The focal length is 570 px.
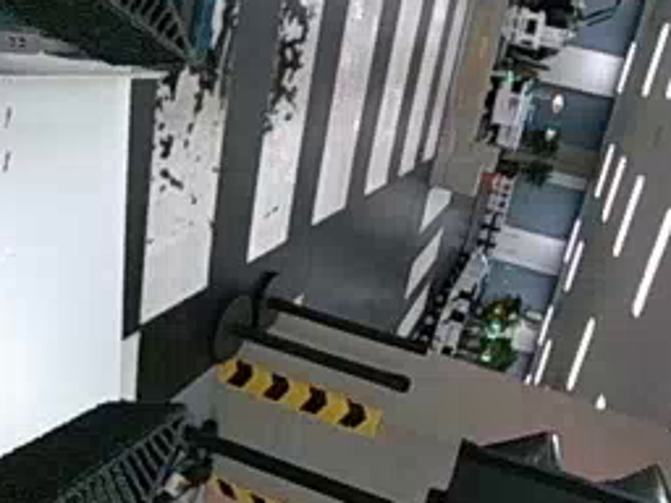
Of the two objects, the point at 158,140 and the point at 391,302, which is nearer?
the point at 158,140

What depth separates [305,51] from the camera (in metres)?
2.645

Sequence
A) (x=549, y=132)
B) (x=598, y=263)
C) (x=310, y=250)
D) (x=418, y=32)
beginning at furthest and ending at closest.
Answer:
(x=549, y=132) → (x=598, y=263) → (x=418, y=32) → (x=310, y=250)

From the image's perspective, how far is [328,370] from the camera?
2831mm

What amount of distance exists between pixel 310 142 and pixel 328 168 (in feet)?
1.246

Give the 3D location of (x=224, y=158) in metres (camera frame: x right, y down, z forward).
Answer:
(-0.425, -0.365, 2.273)

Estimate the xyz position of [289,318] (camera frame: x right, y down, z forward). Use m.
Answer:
(-0.254, 0.386, 3.375)

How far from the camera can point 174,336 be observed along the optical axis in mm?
2331

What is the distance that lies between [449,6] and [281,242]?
10.549ft

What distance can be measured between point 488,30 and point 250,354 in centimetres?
539.9

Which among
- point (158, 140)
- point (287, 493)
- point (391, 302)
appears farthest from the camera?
point (391, 302)

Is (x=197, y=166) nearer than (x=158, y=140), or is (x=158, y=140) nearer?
(x=158, y=140)

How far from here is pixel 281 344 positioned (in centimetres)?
261.5

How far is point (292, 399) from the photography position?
2.624 meters

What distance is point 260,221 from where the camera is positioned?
2.752m

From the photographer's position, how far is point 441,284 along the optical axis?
10286 millimetres

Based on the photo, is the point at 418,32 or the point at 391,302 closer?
the point at 418,32

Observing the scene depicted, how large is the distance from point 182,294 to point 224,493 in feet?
4.036

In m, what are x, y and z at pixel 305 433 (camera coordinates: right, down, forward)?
(-0.130, 0.843, 2.691)

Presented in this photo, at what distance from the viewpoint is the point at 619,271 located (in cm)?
735.2

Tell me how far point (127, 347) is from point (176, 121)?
789 mm

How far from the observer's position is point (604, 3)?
12.193 metres

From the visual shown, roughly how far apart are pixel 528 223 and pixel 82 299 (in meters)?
14.621
